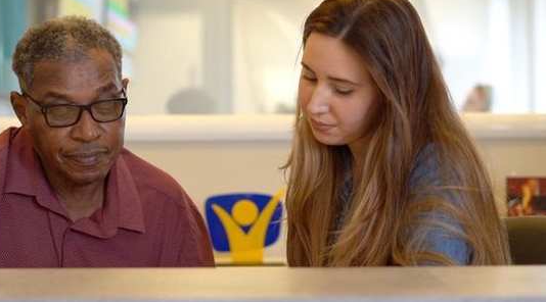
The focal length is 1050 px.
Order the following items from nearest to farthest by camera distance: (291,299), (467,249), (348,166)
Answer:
(291,299) → (467,249) → (348,166)

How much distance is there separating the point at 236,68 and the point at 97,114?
6.90 ft

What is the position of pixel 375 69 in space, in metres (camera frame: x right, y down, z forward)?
(0.17, -0.14, 1.79)

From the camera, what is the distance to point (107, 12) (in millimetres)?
4028

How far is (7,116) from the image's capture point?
3.36 m

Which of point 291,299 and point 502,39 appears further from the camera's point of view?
point 502,39

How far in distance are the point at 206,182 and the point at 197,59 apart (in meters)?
0.90

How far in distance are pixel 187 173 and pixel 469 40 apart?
1.44 metres

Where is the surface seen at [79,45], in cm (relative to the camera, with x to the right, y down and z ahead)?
(-35, -19, 187)

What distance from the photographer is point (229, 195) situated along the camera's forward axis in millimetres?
3108

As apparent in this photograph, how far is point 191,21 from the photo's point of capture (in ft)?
13.4

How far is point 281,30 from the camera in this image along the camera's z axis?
160 inches

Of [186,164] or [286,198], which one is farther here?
[186,164]

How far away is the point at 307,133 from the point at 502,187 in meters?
1.30

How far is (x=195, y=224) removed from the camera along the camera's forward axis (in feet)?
6.57

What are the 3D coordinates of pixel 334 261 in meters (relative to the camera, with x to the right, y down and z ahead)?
(0.10, 0.19, 1.78)

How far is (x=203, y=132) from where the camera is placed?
324 centimetres

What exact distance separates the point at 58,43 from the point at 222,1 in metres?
2.31

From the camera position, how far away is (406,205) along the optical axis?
1.75 metres

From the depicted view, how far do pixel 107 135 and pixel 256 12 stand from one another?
2282mm

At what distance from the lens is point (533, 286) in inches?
35.8

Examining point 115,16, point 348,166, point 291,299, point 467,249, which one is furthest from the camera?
point 115,16

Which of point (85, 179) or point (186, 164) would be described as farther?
point (186, 164)
